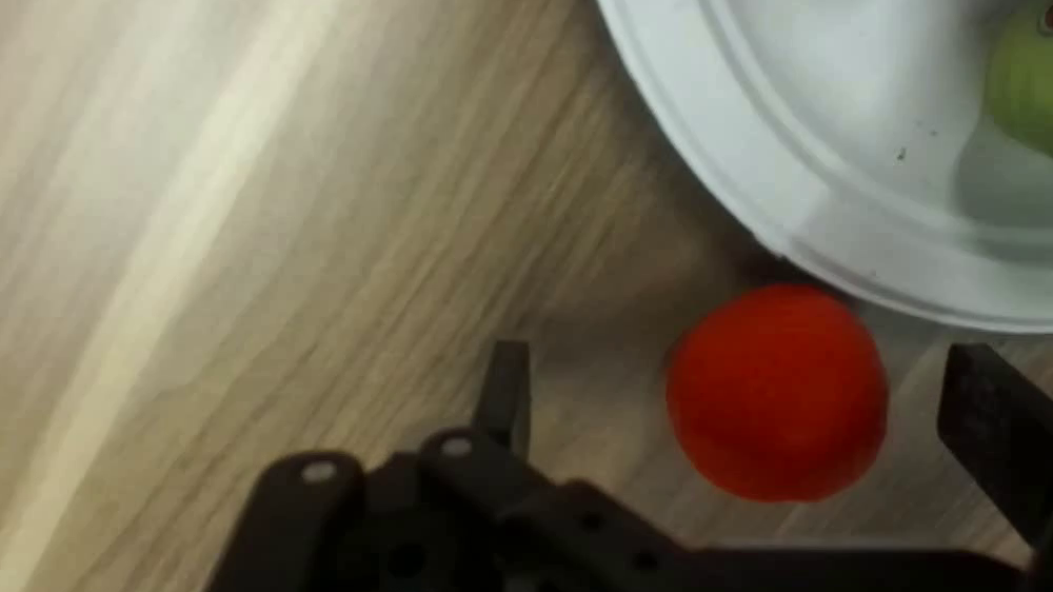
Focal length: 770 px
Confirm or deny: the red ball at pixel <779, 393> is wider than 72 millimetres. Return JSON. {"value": false}
